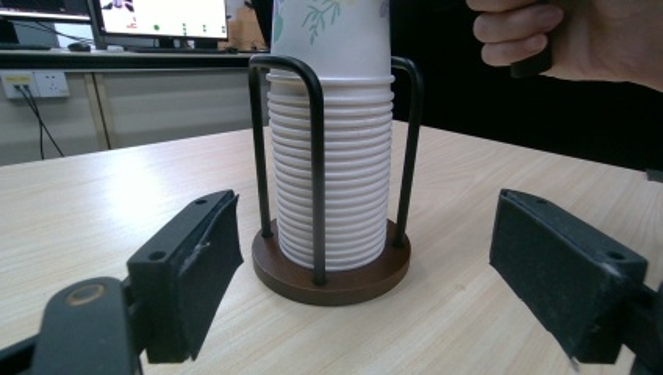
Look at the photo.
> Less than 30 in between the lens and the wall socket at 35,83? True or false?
false
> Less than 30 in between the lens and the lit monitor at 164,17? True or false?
false
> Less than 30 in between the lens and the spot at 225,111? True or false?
false
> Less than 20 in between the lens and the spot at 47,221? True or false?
true
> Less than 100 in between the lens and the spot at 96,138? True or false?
true
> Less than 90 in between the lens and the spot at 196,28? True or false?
true
